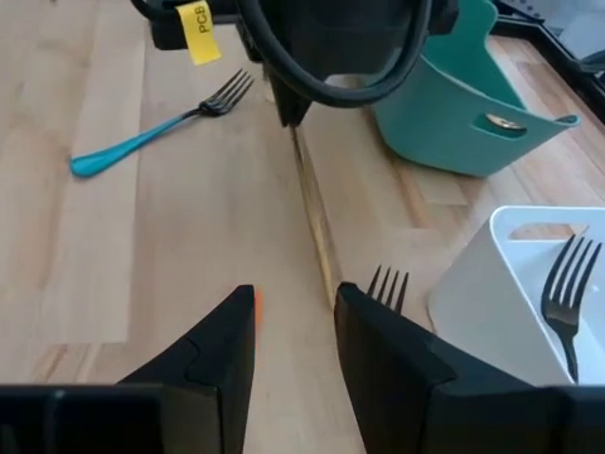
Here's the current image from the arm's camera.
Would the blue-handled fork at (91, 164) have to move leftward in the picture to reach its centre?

no

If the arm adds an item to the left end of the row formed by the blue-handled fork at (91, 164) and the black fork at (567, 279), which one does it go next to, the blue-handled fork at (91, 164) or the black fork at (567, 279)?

the blue-handled fork

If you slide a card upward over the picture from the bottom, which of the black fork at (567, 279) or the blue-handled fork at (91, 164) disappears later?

the blue-handled fork

